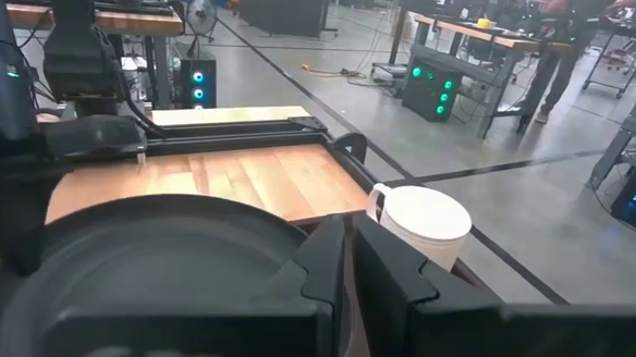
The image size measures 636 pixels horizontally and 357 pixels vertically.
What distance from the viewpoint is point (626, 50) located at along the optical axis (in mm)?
4713

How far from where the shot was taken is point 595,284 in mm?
1826

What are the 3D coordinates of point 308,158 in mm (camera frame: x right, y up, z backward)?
(-16, 35, -620)

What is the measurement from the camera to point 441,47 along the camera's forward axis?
3875 mm

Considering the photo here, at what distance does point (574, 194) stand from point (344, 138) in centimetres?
279.4

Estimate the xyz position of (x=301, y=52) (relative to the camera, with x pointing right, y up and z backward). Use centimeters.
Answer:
(-25.4, 189.9, -531.7)

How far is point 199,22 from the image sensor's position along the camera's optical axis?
4945mm

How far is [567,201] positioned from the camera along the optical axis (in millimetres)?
2557

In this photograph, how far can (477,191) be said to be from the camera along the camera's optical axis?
253.0 centimetres

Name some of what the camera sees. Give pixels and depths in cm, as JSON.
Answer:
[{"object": "mug", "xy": [427, 225], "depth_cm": 33.7}, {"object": "plate", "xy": [133, 265], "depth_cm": 28.9}]

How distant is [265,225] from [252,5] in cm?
614.0

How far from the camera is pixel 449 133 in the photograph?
133.25 inches

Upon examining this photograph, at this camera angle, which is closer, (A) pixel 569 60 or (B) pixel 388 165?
(B) pixel 388 165

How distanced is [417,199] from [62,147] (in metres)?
0.309

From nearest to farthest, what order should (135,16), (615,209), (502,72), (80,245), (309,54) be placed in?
(80,245) < (135,16) < (615,209) < (502,72) < (309,54)

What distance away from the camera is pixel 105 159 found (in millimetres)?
521

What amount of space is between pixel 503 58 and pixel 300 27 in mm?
3347
